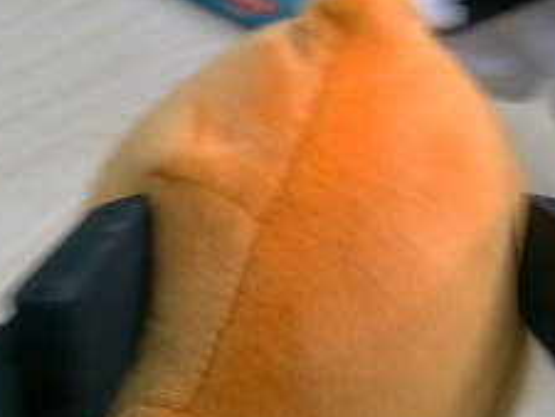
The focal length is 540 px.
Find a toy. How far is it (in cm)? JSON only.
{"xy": [334, 240], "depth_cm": 8.3}
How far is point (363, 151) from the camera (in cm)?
8.6
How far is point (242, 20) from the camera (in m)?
0.356
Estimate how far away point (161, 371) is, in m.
0.083
